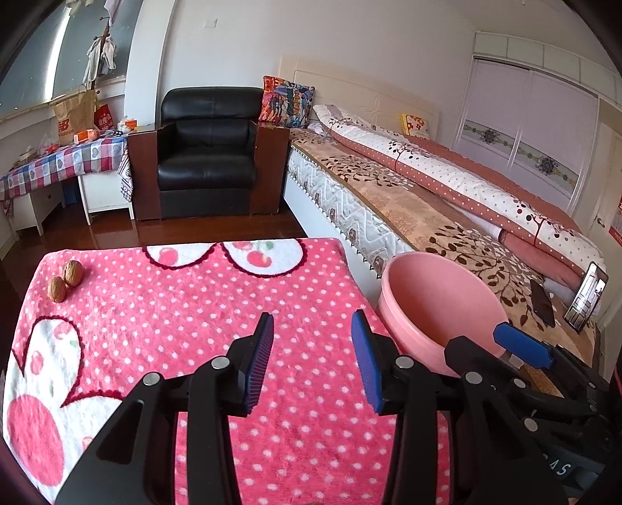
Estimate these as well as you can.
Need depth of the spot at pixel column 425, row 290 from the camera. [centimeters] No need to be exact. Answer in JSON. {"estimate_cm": 41}
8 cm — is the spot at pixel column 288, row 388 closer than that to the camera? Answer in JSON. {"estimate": false}
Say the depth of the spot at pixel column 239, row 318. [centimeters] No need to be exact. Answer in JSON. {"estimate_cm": 25}
